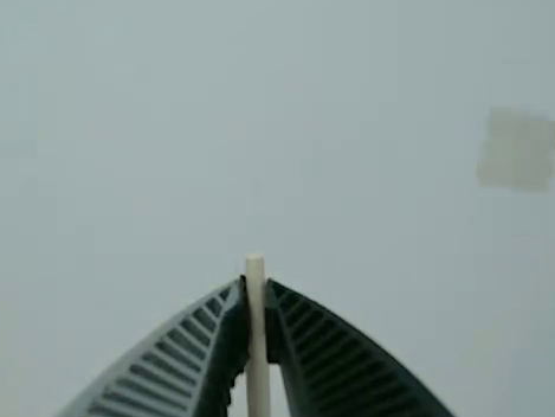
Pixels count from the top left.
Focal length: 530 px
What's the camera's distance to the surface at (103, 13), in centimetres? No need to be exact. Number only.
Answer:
40
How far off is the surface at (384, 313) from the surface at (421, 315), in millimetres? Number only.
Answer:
30
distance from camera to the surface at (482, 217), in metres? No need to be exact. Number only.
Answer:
0.42
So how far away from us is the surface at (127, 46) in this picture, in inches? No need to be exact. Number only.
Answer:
16
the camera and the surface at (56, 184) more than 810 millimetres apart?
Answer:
No
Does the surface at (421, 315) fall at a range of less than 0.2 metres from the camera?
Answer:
No
